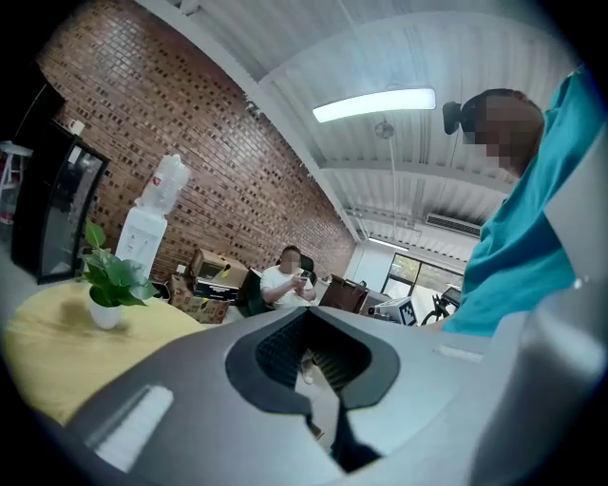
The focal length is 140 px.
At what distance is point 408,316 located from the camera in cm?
25.0

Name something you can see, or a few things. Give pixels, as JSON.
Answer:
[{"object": "table", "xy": [47, 331]}]
